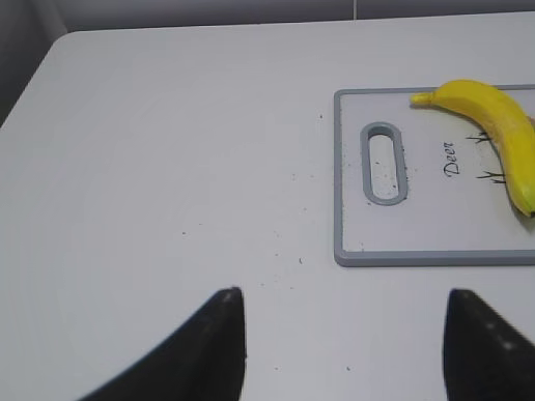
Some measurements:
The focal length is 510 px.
[request] Should the TCP slide left or right to align with the banana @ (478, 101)?
[reply] right
[request] What is the depth gap between the gripper fingertips and the banana, along the approach direction only?
[reply] ~15.6 in
[request] Sideways move to line up with the cutting board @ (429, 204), please.
[reply] right: 3.2 in
[request] In this picture, how far from the camera is the cutting board?
[reply] ~17.7 in
